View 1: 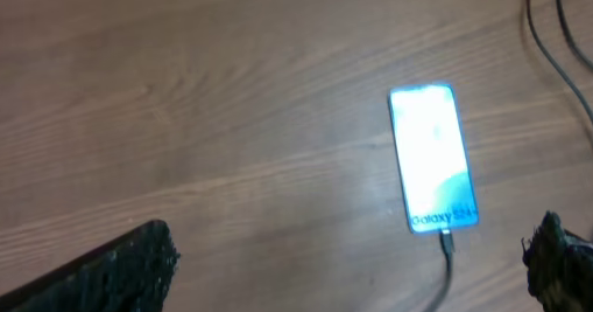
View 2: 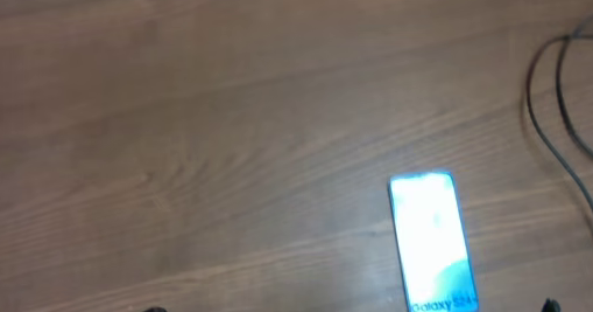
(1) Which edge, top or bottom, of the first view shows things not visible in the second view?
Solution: bottom
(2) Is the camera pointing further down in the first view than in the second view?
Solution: yes
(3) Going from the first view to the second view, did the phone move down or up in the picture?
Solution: down
